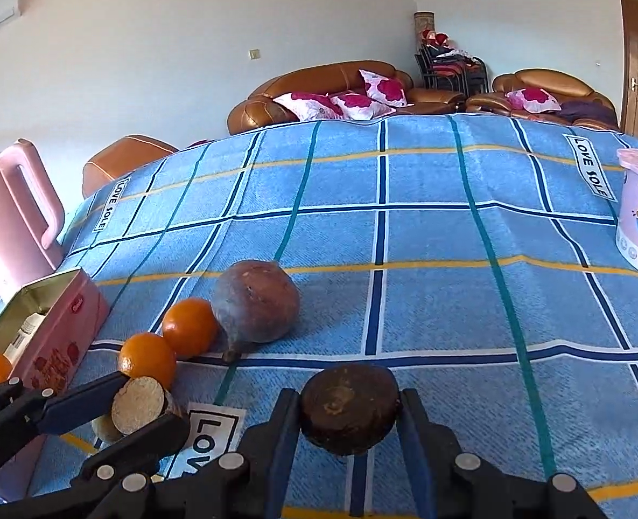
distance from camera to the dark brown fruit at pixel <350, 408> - 9.7 centimeters.
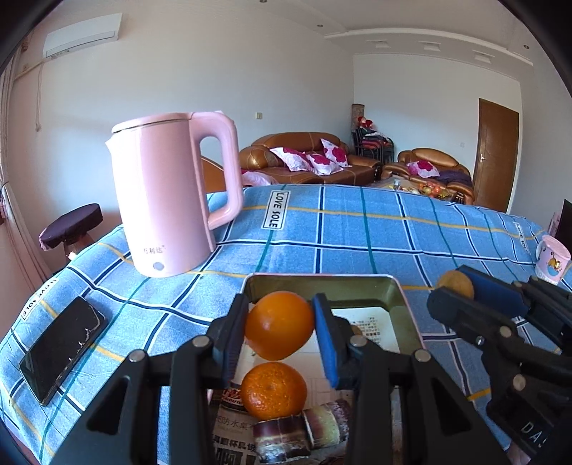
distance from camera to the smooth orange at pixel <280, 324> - 10.0 centimeters.
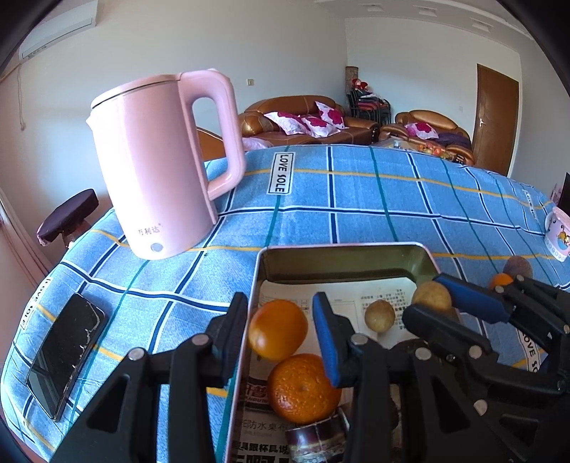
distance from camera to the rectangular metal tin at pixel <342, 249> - 17.9 centimeters.
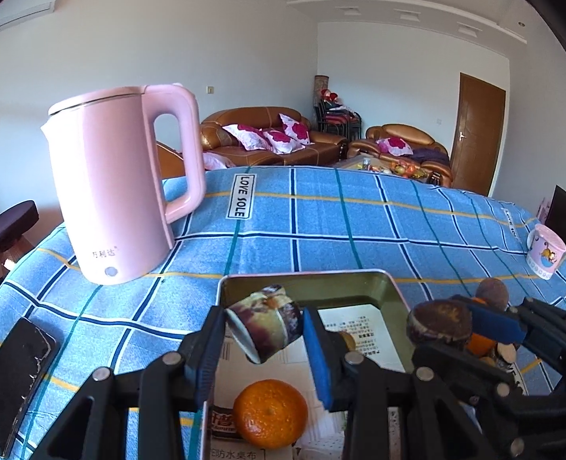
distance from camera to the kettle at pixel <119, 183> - 20.2 centimeters.
